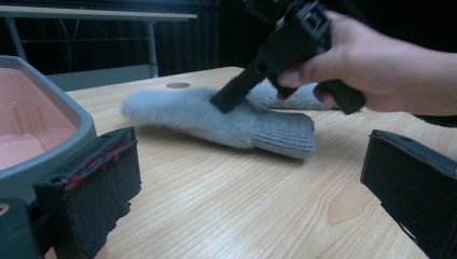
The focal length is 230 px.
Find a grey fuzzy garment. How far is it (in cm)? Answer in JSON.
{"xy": [252, 126], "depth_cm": 24.9}
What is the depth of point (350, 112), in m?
0.232
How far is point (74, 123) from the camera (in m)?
0.120
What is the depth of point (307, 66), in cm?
21.0
